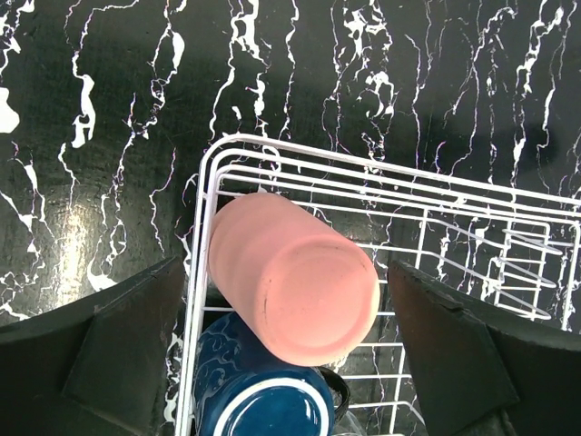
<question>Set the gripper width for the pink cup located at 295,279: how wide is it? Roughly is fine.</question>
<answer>6 centimeters.</answer>
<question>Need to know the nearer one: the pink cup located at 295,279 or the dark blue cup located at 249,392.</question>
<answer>The pink cup.</answer>
